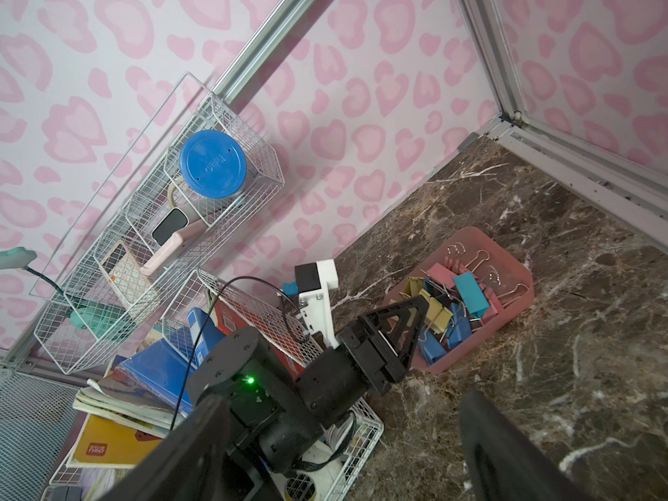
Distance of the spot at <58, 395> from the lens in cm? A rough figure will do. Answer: 67 cm
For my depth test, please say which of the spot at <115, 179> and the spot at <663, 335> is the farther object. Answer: The spot at <115, 179>
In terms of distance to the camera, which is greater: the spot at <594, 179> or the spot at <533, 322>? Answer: The spot at <594, 179>
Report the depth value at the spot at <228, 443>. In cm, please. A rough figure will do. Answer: 23 cm
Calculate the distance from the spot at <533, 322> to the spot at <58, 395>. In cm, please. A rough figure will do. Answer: 97 cm
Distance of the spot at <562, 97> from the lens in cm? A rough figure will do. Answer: 44 cm
